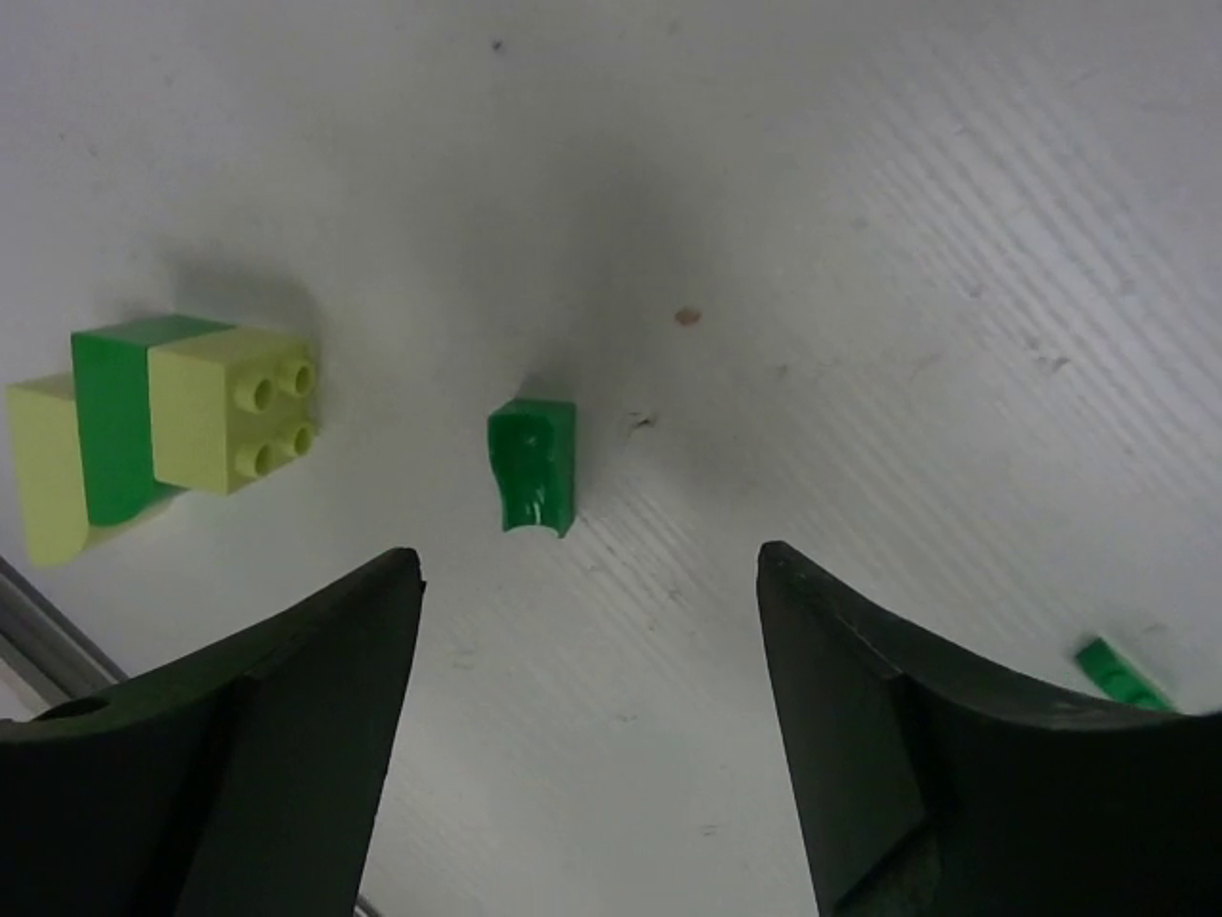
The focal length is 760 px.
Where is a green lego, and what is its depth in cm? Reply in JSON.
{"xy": [531, 434], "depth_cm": 16.8}
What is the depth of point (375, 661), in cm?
12.0
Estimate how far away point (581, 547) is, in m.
0.192
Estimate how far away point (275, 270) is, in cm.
18.4
